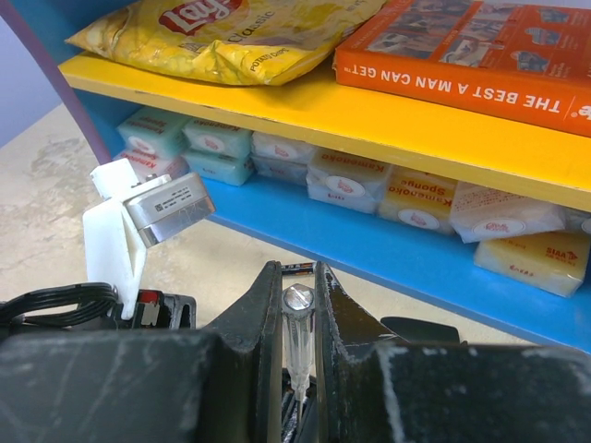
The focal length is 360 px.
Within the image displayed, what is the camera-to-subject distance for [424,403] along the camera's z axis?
1.21 inches

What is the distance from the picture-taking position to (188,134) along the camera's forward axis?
0.368 metres

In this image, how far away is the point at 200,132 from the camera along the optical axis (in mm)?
361

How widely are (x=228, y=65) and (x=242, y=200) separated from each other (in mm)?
152

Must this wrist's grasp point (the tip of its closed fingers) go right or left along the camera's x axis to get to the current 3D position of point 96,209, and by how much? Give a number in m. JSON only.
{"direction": "left", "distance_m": 0.089}

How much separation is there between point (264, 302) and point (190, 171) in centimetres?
33.1

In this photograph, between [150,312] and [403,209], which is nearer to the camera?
[150,312]

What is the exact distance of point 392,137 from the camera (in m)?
0.201

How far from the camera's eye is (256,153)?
36.3cm

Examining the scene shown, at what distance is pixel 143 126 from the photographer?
1.241 ft

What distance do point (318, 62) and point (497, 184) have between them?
0.452 feet

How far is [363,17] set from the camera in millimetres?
255

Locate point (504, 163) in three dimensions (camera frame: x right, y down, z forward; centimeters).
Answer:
(10.0, -3.1, 17.8)

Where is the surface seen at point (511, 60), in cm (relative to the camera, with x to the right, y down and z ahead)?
(11.4, -9.1, 19.6)

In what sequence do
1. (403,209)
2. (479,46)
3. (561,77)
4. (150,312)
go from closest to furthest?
(150,312)
(561,77)
(479,46)
(403,209)

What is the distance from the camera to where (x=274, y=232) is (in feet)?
1.114

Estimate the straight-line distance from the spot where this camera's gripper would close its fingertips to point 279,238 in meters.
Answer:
0.186

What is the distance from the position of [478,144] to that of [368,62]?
0.274ft

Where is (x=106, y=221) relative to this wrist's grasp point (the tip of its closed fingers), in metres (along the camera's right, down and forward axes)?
(-0.083, -0.021, 0.006)

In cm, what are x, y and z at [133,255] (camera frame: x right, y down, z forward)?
(-7.3, 1.2, 15.6)

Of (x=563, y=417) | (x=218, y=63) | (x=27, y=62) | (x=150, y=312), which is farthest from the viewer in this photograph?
(x=27, y=62)

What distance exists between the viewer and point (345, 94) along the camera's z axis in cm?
23.5

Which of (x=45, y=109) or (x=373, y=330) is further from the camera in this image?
(x=45, y=109)

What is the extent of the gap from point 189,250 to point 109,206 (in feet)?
0.653

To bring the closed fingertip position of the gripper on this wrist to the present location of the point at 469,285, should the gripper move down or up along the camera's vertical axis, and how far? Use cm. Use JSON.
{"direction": "down", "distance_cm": 2.8}

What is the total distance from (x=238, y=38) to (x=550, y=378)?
312 millimetres

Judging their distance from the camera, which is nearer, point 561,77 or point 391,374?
point 391,374
